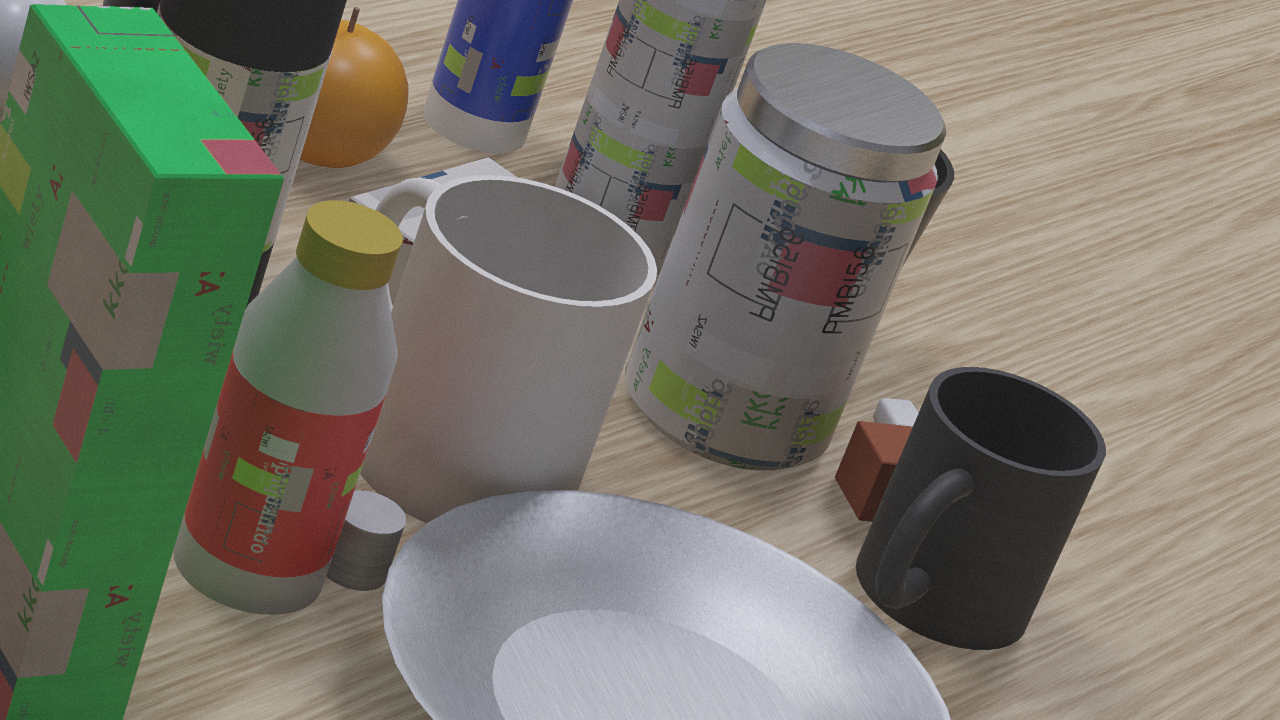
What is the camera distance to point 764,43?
155.1 cm

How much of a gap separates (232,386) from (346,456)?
41 mm

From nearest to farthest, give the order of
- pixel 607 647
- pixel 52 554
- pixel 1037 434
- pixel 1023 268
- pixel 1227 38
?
pixel 52 554 < pixel 607 647 < pixel 1037 434 < pixel 1023 268 < pixel 1227 38

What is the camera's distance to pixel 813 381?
119.6cm

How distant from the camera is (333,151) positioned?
1289 mm

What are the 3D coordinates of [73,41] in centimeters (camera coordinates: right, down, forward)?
(-15.3, -8.6, 90.0)

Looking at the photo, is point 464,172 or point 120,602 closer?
point 120,602

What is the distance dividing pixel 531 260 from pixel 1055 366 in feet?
0.973

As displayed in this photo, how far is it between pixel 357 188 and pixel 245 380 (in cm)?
30.1

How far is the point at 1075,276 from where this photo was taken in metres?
1.444

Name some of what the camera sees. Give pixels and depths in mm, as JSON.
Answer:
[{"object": "jar", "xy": [785, 256], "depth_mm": 1166}, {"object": "mug", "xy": [978, 508], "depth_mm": 1133}]

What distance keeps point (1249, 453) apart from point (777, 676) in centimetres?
33.1

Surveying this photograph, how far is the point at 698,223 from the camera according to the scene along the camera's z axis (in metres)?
1.186

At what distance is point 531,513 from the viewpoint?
1.110m

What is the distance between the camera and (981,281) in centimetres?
141.1

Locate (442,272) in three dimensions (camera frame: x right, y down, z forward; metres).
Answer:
(-0.065, -0.029, 1.088)

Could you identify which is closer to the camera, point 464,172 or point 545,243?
point 545,243

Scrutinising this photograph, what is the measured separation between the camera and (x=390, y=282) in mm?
1238
